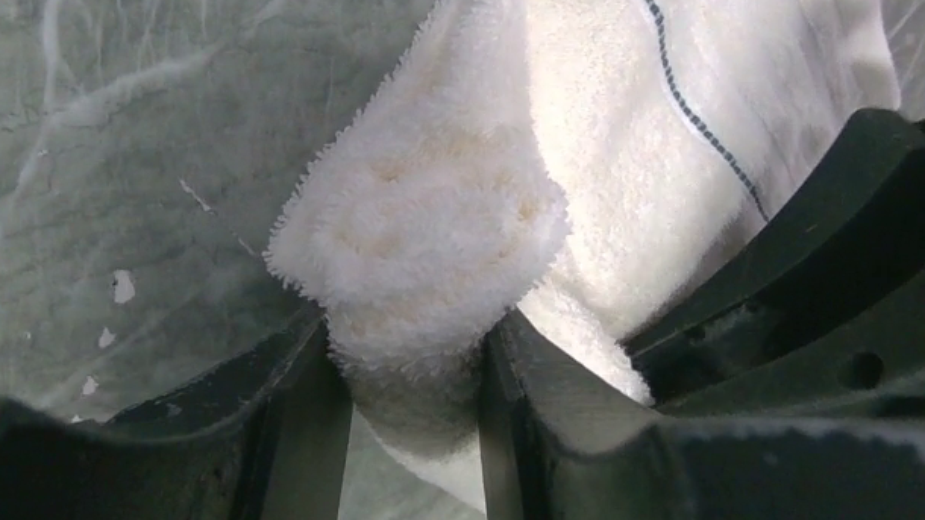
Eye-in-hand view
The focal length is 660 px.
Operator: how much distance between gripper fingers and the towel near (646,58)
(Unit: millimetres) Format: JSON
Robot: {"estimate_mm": 77}
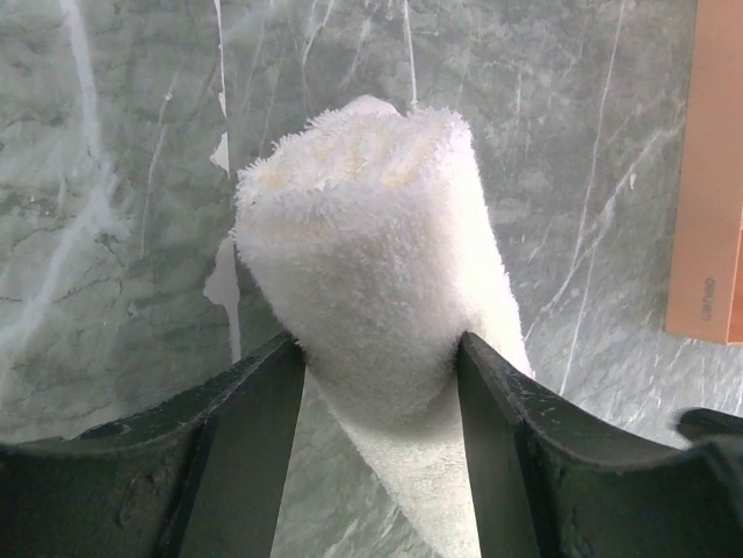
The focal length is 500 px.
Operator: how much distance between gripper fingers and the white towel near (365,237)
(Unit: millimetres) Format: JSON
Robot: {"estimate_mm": 46}
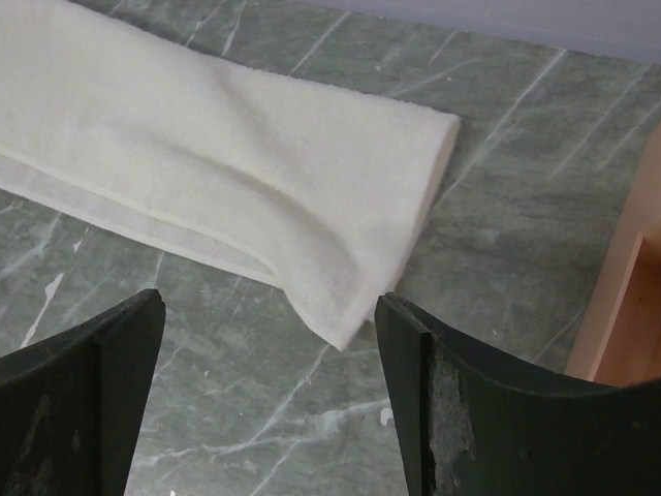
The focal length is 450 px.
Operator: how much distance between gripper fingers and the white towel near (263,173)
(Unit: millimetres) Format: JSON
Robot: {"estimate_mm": 179}
